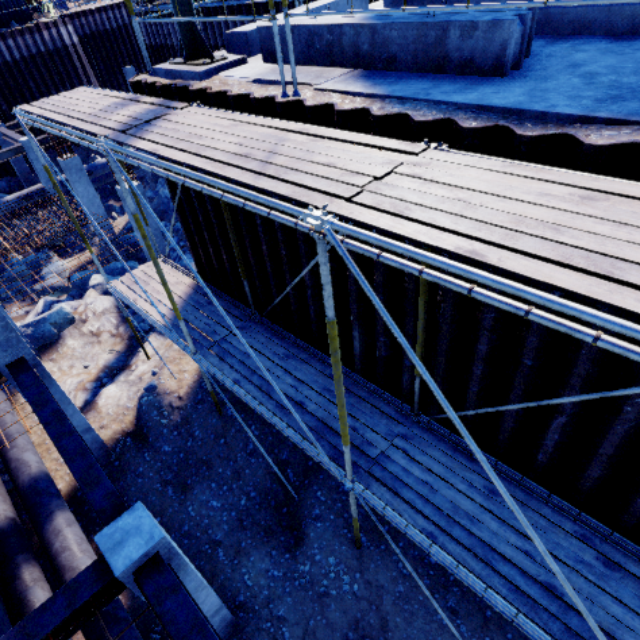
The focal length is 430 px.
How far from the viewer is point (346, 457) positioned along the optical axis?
5.45 m

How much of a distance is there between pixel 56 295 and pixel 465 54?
18076 millimetres

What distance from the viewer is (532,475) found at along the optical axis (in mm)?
5652

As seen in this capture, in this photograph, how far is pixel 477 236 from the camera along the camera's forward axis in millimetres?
2812

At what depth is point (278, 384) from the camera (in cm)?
741

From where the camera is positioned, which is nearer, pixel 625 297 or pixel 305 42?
pixel 625 297

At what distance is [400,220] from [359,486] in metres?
3.96

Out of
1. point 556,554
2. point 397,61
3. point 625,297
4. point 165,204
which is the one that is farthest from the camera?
point 165,204

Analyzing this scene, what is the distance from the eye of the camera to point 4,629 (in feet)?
19.8

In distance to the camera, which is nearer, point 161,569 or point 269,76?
point 161,569

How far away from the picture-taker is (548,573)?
4794mm

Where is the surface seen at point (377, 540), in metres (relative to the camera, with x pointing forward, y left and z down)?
(7.37, -0.99, 3.87)

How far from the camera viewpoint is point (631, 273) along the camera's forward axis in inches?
92.9

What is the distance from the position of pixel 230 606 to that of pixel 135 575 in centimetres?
344

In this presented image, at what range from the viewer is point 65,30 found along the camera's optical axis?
85.5 ft

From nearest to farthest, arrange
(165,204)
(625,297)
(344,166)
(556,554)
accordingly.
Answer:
(625,297) → (344,166) → (556,554) → (165,204)

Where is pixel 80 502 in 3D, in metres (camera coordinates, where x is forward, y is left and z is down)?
(9.33, 5.48, 4.18)

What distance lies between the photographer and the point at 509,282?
8.11 ft

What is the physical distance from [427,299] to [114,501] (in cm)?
457

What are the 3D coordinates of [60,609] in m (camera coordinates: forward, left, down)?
(4.22, 2.74, 3.05)

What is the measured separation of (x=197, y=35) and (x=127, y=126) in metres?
2.41

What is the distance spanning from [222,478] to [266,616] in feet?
9.07

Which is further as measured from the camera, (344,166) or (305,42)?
(305,42)
